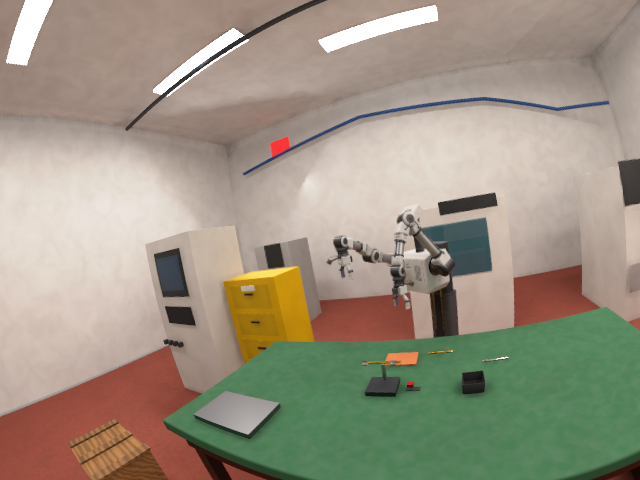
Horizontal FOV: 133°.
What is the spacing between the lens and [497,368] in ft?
3.010

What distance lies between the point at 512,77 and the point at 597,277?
3.992 meters

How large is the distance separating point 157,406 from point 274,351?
6.305 ft

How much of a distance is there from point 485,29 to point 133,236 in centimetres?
682.3

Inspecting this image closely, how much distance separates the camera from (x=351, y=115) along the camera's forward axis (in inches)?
206.71

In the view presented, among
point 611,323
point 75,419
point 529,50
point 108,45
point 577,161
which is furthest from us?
point 577,161

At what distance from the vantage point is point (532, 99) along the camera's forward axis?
3.681 meters

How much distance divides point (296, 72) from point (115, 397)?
542.6cm

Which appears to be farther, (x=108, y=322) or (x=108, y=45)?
(x=108, y=322)

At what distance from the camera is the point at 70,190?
9.923 feet

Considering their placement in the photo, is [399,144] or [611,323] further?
[399,144]

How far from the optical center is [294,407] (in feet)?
3.326

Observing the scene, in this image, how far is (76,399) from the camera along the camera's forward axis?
2.135m

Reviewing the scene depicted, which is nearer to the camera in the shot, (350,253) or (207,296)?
(207,296)

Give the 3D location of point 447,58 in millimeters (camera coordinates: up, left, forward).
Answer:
(3265, -2293, 3827)

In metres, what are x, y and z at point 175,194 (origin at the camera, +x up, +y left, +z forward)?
(0.939, 2.982, 5.091)

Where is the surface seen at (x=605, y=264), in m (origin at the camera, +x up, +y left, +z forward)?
(-0.285, -3.325, 1.952)

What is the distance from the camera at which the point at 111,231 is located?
3.701 metres

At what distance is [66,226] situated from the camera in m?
2.939

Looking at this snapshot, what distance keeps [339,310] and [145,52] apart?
5178 mm

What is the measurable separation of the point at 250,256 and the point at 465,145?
213.82 inches

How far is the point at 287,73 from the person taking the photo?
12.914 feet

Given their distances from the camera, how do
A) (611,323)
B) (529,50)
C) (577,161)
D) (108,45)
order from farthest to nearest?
1. (577,161)
2. (529,50)
3. (108,45)
4. (611,323)
